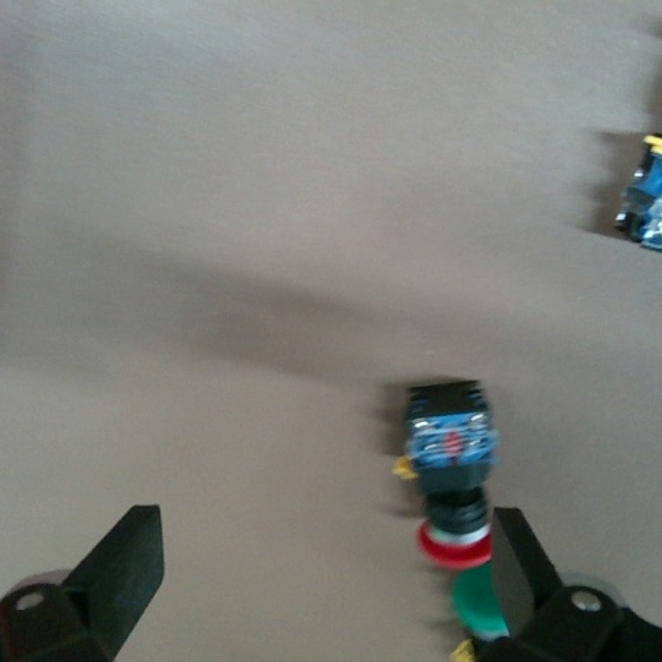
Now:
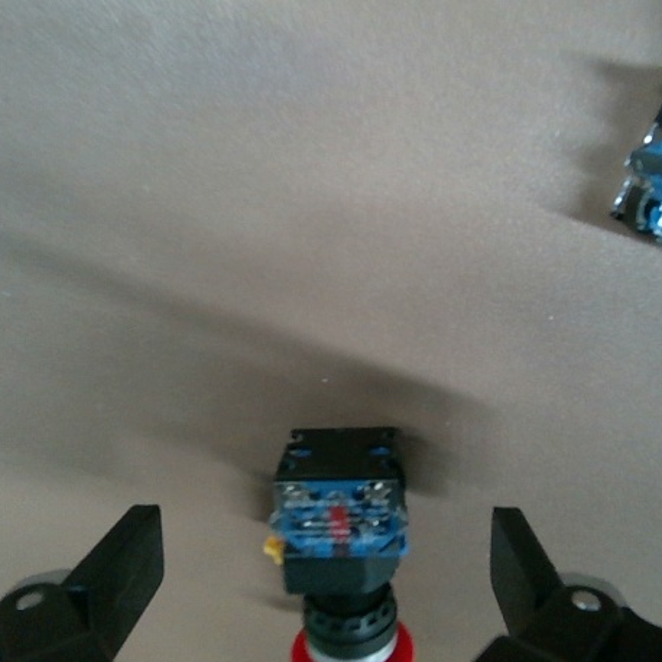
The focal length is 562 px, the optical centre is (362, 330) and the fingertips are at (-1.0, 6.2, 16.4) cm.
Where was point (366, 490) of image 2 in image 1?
[469, 420]
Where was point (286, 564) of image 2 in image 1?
[417, 474]
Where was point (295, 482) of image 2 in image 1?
[422, 418]
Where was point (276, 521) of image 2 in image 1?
[409, 446]
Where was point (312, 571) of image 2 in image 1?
[434, 477]
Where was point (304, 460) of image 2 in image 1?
[424, 405]
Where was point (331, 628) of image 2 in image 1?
[449, 514]
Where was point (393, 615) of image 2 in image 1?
[486, 506]
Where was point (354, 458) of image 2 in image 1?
[458, 401]
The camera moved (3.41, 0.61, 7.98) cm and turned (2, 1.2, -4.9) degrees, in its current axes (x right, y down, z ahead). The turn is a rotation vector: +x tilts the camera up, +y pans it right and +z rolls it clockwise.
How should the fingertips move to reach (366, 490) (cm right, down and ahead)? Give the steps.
Match in image 1: (469, 420)
Lens distortion: small
Corrected for the turn = (469, 420) rotated by (-2, -1.2, 4.9) degrees = (449, 448)
Parallax in x = 449 - 366 = 83 px
Pixels from centre = 449 - 362 = 87 px
Depth = (focal length * move right - pixels from centre * move ahead) / parallax = (562 * 3.41 - 87 * 7.98) / 83 = (1916.42 - 694.26) / 83 = 1222.16 / 83 = 14.7 cm
Right of the camera = (x - centre x) * depth / focal length = (366 - 362) * 14.7 / 562 = 0.1 cm
Down from the camera = (y - centre y) * depth / focal length = (490 - 330) * 14.7 / 562 = 4.2 cm
From the fingertips = (right, down, depth) - fingertips = (0.1, 4.2, 14.7) - (-1.0, 6.2, 16.4) = (1.1, -2.0, -1.7) cm
Between the fingers? no
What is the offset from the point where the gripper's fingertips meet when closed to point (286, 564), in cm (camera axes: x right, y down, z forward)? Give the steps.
Match in image 1: (417, 474)
Lens distortion: small
Corrected for the turn = (417, 474) rotated by (-2, -1.2, 4.9) degrees = (392, 499)
Parallax in x = 392 - 286 = 106 px
Pixels from centre = 392 - 362 = 30 px
Depth = (focal length * move right - pixels from centre * move ahead) / parallax = (562 * 3.41 - 30 * 7.98) / 106 = (1916.42 - 239.4) / 106 = 1677.02 / 106 = 15.8 cm
Right of the camera = (x - centre x) * depth / focal length = (286 - 362) * 15.8 / 562 = -2.1 cm
Down from the camera = (y - centre y) * depth / focal length = (564 - 330) * 15.8 / 562 = 6.6 cm
From the fingertips = (right, down, depth) - fingertips = (-2.1, 6.6, 15.8) - (-1.0, 6.2, 16.4) = (-1.1, 0.4, -0.6) cm
Between the fingers? yes
